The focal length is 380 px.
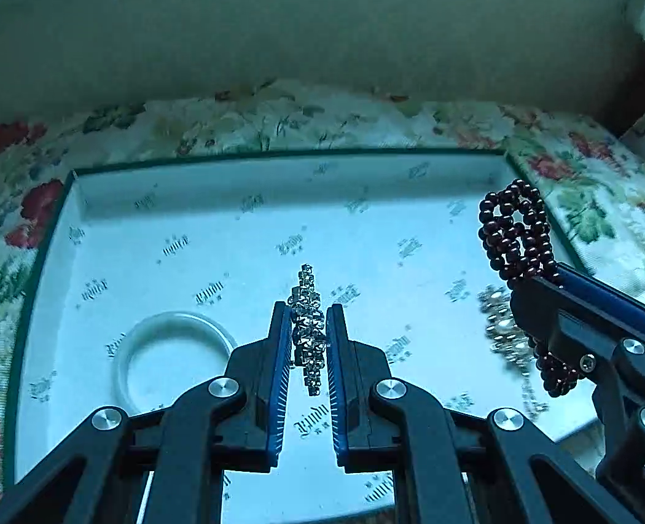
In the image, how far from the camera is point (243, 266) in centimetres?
22.4

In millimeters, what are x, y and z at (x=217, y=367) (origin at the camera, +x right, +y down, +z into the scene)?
(-53, 55, 185)

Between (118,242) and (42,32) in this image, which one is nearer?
(118,242)

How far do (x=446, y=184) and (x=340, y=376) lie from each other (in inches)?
9.23

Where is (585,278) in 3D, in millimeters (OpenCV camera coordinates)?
(88, 8, 105)

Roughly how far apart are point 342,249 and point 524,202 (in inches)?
5.21

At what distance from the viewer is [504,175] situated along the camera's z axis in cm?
27.6

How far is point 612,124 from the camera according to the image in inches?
23.03

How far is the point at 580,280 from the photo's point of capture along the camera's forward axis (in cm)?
10.6

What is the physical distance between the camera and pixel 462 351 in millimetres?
204

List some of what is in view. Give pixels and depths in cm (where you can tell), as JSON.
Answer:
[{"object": "tray", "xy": [211, 189], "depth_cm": 24.8}, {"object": "rhinestone chain", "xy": [309, 318]}]

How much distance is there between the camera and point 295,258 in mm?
231

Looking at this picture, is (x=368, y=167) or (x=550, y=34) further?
(x=550, y=34)

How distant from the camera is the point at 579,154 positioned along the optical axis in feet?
1.296

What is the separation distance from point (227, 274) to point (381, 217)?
111 millimetres

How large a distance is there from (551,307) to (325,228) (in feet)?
0.543

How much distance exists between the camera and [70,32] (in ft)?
0.988
